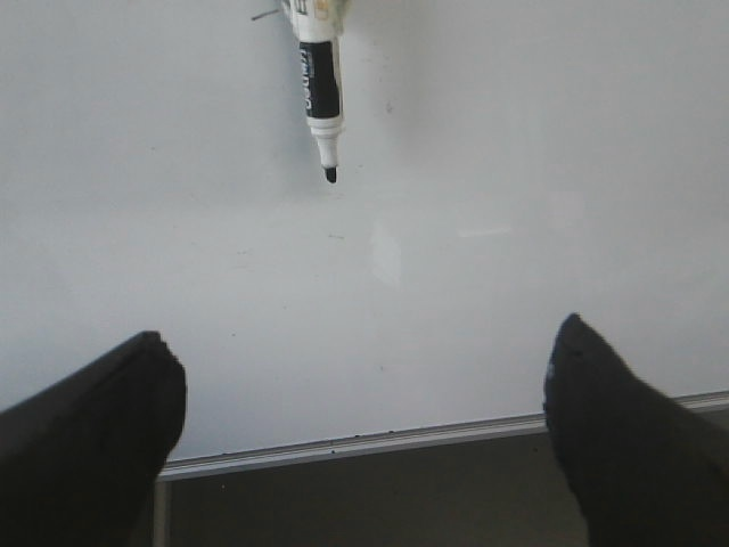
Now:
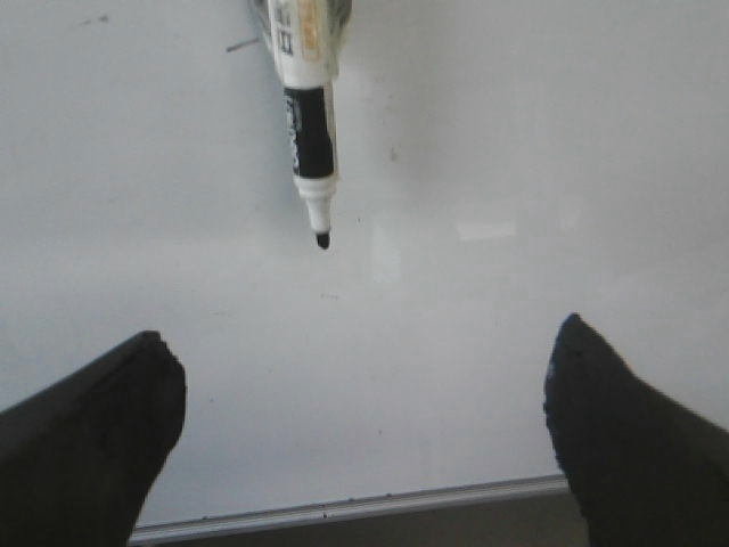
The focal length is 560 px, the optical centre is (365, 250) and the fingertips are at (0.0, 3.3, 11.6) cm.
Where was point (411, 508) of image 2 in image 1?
[411, 446]
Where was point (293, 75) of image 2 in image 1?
[307, 31]
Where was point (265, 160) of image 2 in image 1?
[281, 112]
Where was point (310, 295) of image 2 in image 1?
[319, 237]
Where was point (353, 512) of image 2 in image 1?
[359, 448]
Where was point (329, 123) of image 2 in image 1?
[336, 71]
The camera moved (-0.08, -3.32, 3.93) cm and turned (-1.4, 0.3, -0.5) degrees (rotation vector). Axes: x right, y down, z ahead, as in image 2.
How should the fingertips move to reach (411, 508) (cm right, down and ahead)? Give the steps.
Match in image 1: (411, 446)
Lens distortion: small
Without the rotation = (411, 446) rotated by (1.4, -0.3, 0.5) degrees = (406, 431)
Disparity in y = 431 - 508 = -77 px
Pixels from centre = 431 - 250 = 181 px
Depth = (focal length × move down - pixels from centre × move ahead) / disparity = (560 × (-3.32) - 181 × 3.93) / (-77) = (-1859.2 - 711.33) / (-77) = -2570.53 / (-77) = 33.4 cm
Right of the camera = (x - centre x) × depth / focal length = (411 - 365) × 33.4 / 560 = 2.7 cm
Down from the camera = (y - centre y) × depth / focal length = (508 - 250) × 33.4 / 560 = 15.4 cm
Offset = (right, down, depth) - fingertips = (2.7, 15.4, 33.4) - (0.0, 3.3, 11.6) = (2.7, 12.1, 21.8) cm
Is that point where the fingertips would close? no
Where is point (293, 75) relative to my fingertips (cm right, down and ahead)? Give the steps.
Match in image 1: (307, 31)
Lens distortion: small
Without the rotation = (307, 31) rotated by (1.4, -0.3, 0.5) degrees = (305, 14)
Disparity in y = 14 - 75 = -61 px
Pixels from centre = 14 - 250 = -236 px
Depth = (focal length × move down - pixels from centre × move ahead) / disparity = (560 × (-3.32) - (-236) × 3.93) / (-61) = (-1859.2 - (-927.48)) / (-61) = -931.72 / (-61) = 15.3 cm
Right of the camera = (x - centre x) × depth / focal length = (293 - 365) × 15.3 / 560 = -2.0 cm
Down from the camera = (y - centre y) × depth / focal length = (75 - 250) × 15.3 / 560 = -4.8 cm
Offset = (right, down, depth) - fingertips = (-2.0, -4.8, 15.3) - (0.0, 3.3, 11.6) = (-2.0, -8.1, 3.7) cm
Is that point where the fingertips would close? no
